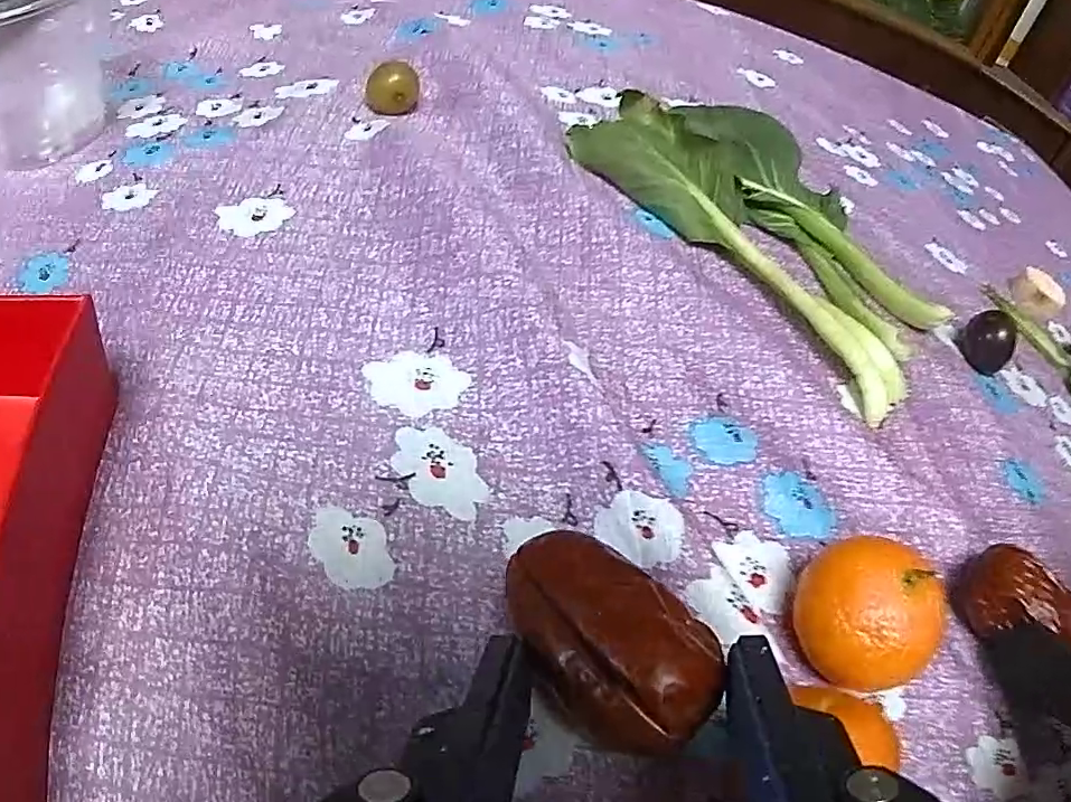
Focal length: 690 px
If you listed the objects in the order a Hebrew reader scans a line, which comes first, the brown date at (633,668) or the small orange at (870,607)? the small orange
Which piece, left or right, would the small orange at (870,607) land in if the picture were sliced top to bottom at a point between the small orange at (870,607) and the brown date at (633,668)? right
